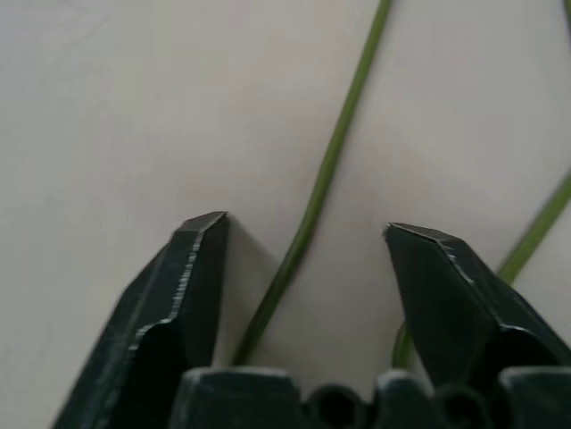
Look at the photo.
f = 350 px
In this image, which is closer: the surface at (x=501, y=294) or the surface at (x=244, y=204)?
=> The surface at (x=501, y=294).
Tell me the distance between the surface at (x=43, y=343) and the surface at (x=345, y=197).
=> 3.6 inches.
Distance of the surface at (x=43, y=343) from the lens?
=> 3.7 inches.
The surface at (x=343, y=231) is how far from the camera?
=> 4.0 inches.
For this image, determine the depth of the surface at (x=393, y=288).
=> 3.9 inches.
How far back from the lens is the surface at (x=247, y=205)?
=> 4.0 inches.
